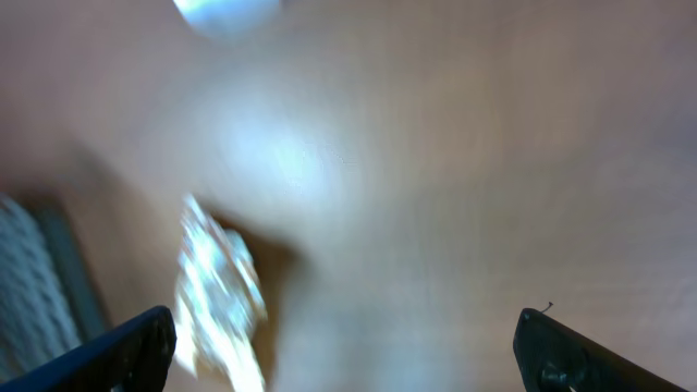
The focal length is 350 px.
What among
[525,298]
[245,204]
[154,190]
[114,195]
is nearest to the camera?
[525,298]

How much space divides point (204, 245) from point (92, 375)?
0.36 m

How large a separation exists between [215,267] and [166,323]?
326 millimetres

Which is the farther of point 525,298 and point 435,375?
point 435,375

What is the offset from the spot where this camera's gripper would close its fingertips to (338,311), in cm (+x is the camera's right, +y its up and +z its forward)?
(-0.7, -9.0, 28.3)

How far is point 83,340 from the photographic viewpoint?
54.1 centimetres

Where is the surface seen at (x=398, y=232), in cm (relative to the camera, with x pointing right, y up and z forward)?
(5.0, -3.5, 33.3)

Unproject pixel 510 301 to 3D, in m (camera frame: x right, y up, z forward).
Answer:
(0.142, -0.091, 0.303)

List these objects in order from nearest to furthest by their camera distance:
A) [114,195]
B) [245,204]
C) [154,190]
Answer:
[245,204] → [154,190] → [114,195]

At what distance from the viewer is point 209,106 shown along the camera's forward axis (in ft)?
1.30

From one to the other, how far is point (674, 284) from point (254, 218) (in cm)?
37.4

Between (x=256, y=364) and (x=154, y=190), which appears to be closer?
(x=256, y=364)

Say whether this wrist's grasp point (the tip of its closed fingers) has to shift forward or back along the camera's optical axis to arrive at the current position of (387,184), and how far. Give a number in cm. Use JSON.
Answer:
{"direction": "forward", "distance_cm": 23.3}

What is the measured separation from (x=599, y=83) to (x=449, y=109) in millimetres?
105

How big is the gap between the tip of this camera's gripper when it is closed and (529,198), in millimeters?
240

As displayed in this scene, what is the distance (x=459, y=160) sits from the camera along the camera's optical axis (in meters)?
0.30

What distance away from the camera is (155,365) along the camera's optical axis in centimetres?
8.6

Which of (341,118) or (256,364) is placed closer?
(341,118)

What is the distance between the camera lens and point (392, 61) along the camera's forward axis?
30.5 cm

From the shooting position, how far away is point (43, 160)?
1.828 feet

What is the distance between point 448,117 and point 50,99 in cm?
57.3

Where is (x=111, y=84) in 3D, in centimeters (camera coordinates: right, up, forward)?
(-30.5, 14.5, 45.8)

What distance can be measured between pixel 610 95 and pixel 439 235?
16.4cm

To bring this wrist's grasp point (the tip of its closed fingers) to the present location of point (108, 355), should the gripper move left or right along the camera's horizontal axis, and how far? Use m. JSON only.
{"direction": "left", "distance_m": 0.046}

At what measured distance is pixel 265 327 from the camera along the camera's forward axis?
426 millimetres

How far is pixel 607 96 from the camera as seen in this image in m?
0.25

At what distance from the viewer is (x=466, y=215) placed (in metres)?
0.30
